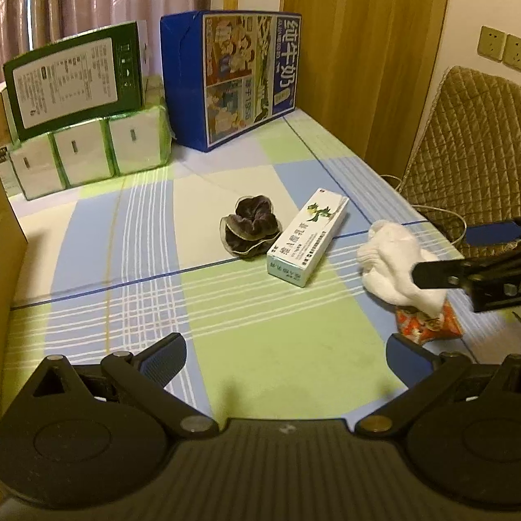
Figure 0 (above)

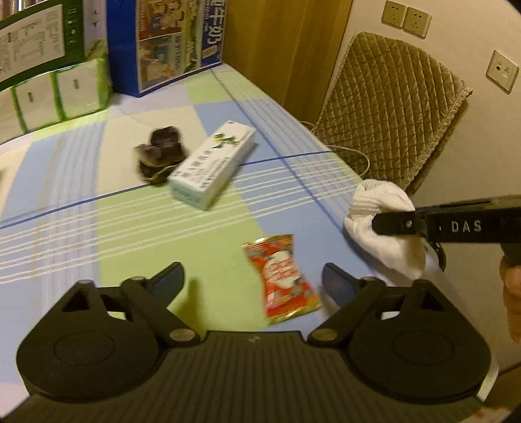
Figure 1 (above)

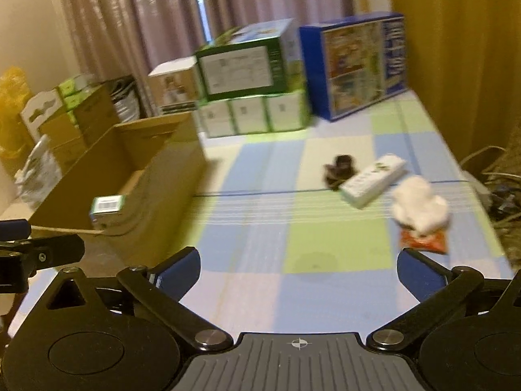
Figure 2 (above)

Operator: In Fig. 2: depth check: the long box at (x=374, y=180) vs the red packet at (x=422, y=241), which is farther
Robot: The long box.
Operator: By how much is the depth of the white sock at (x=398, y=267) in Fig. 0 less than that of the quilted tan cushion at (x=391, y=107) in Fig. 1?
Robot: 0.338 m.
